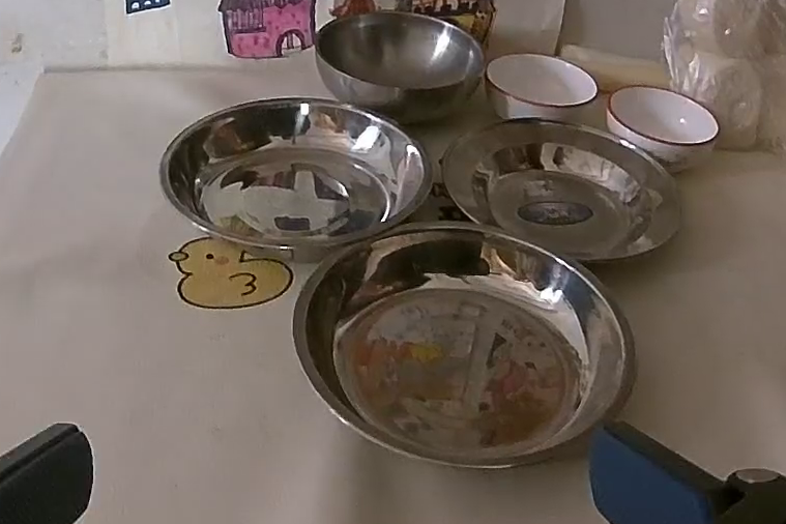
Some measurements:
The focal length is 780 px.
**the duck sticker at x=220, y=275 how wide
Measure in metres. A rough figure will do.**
Approx. 0.06 metres.

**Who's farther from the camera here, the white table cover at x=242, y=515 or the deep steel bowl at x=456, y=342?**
The deep steel bowl.

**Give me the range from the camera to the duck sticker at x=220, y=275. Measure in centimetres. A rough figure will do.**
Approx. 44 centimetres.

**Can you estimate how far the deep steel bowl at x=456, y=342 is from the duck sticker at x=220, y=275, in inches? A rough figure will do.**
Approx. 6 inches.

